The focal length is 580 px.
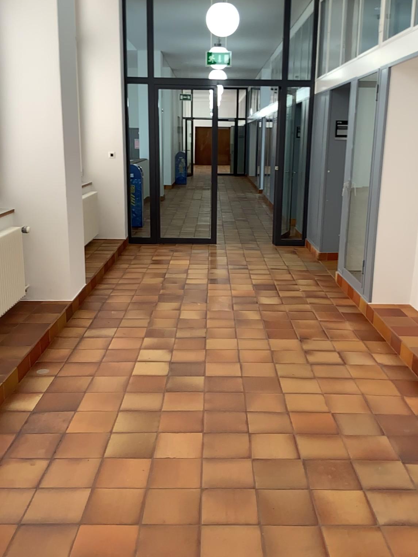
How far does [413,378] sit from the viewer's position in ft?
12.6

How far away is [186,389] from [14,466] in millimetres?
1195

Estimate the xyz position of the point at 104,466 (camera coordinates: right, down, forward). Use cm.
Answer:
(-51, 91, 284)

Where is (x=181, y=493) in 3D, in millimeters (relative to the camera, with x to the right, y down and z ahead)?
(-125, 967, 2628)

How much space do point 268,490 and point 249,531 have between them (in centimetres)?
31

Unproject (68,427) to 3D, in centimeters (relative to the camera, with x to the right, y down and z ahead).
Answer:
(-76, 81, 319)

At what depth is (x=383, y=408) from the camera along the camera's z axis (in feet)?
11.3

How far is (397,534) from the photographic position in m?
2.37

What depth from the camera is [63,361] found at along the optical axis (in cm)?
409

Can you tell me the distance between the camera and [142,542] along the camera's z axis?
231cm

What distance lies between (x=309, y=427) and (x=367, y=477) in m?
0.51

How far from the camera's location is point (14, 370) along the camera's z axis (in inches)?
148

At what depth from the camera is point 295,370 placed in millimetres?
4015

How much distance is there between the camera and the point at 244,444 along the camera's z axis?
10.0 ft

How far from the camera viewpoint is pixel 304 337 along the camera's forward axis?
4638mm
